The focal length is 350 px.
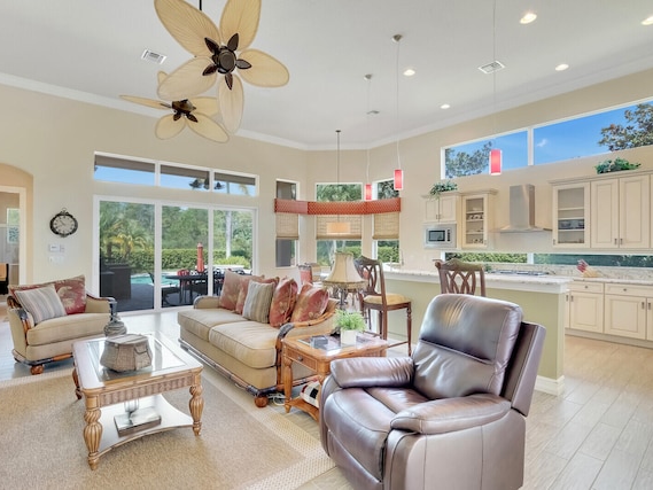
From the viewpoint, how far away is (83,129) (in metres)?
5.79

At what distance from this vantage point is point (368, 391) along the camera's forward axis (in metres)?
2.14

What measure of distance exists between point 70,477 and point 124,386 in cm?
55

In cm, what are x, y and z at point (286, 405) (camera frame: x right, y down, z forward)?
(-33, 133, 288)

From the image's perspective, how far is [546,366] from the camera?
3.36 meters

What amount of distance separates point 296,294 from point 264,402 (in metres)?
1.14

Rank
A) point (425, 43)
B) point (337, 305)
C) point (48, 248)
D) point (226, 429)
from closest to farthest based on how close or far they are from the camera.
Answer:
point (226, 429), point (337, 305), point (425, 43), point (48, 248)

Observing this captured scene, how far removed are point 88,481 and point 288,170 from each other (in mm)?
7222

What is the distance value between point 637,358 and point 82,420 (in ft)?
19.2

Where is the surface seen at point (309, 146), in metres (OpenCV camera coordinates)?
(-0.44, -2.48, 8.77)

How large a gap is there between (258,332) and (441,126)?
5.89 m

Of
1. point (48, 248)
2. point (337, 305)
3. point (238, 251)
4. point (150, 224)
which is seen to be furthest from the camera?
point (238, 251)

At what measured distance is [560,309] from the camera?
332 centimetres

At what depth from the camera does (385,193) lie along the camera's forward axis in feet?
27.8

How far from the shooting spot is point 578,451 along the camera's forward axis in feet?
7.76

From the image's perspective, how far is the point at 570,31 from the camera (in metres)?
4.23

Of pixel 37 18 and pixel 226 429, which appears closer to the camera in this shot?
pixel 226 429

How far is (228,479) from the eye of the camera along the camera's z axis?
6.75 feet

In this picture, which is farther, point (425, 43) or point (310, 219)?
point (310, 219)

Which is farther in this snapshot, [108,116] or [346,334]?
[108,116]

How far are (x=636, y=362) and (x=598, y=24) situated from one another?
3.92 metres

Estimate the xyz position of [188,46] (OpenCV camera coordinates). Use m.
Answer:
(-0.97, -1.40, 2.43)

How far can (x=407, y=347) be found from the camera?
4449 mm
